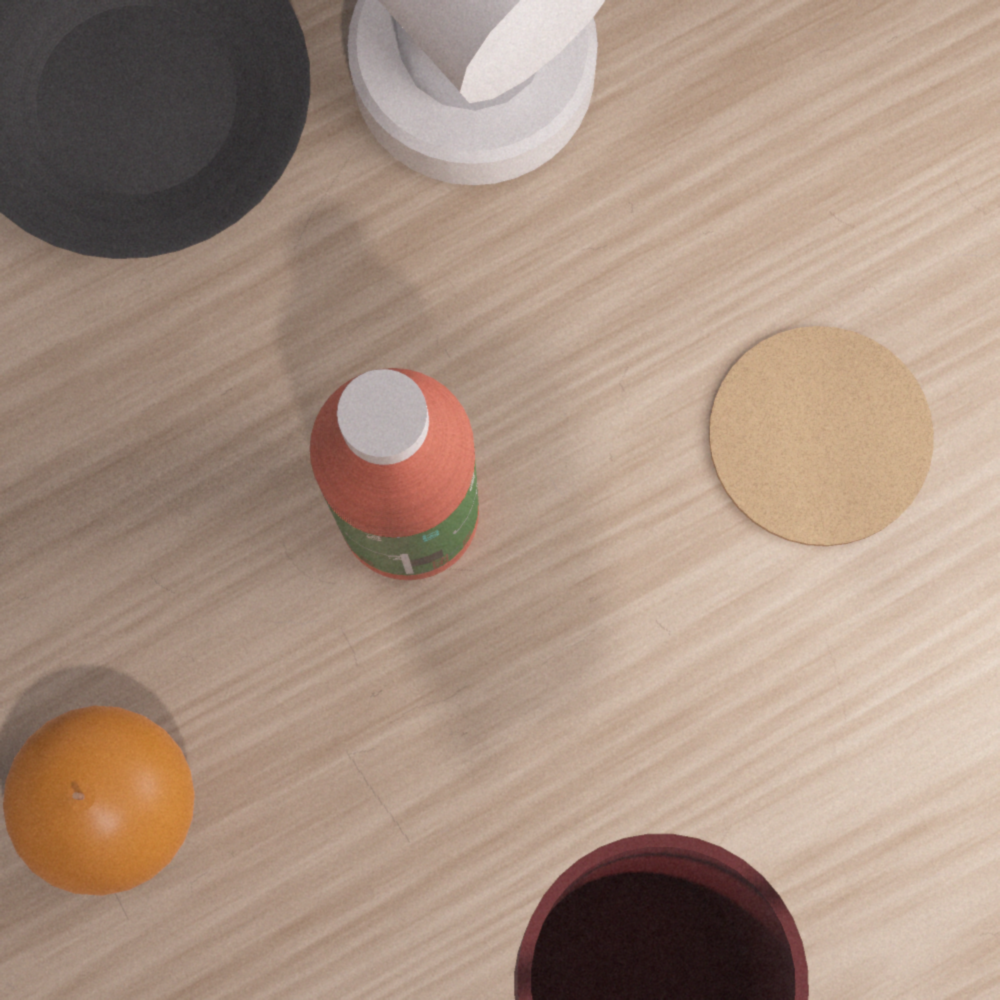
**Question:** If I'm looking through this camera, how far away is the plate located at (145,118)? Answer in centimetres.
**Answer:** 88.3 centimetres.

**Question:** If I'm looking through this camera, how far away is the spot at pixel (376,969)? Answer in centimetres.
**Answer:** 82.0 centimetres.

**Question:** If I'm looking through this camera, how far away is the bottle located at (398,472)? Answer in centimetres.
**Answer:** 69.6 centimetres.

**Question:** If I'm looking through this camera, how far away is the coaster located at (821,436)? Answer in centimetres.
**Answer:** 85.6 centimetres.

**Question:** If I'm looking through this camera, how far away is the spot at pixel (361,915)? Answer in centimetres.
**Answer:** 82.4 centimetres.

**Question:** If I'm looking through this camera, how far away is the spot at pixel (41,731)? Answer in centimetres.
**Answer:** 78.8 centimetres.

